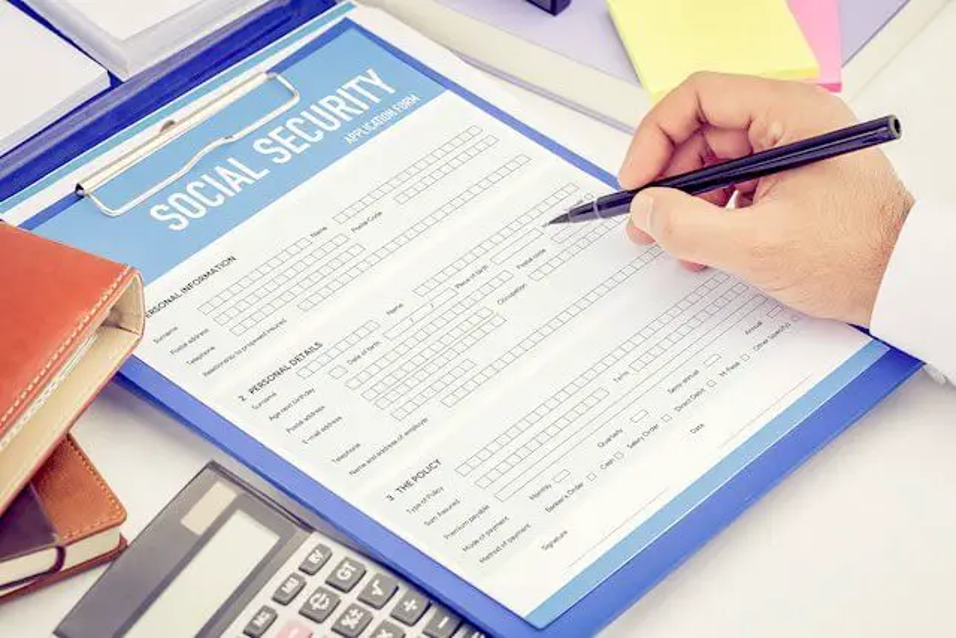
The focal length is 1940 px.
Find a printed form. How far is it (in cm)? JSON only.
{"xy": [451, 323], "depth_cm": 75.0}
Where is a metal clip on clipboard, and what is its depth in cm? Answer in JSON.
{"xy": [181, 130], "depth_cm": 81.0}
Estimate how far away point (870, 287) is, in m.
0.744
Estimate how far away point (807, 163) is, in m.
0.742
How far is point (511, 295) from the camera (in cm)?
76.0
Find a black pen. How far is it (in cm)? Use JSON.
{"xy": [746, 166], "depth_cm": 74.5}
